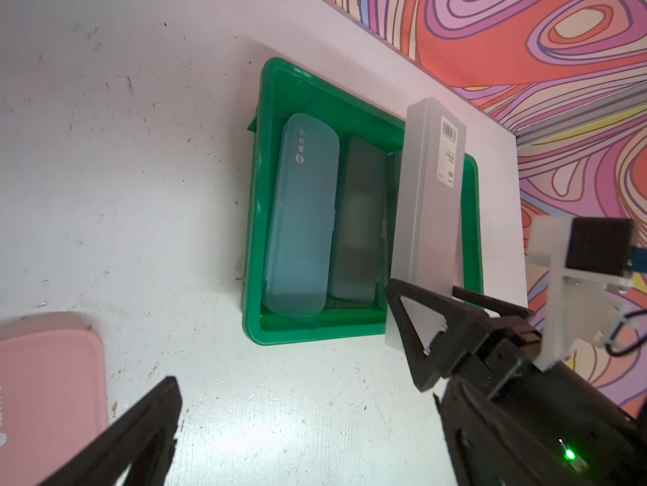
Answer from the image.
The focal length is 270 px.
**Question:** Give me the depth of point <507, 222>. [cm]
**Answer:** Looks like 63.8 centimetres.

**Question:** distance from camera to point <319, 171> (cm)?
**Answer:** 32.0 centimetres.

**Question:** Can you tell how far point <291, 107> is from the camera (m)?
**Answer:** 0.310 metres or so.

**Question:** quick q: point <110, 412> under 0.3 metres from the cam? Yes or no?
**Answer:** Yes

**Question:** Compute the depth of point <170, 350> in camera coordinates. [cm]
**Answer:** Roughly 23.4 centimetres.

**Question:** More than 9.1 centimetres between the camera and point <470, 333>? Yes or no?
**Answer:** Yes

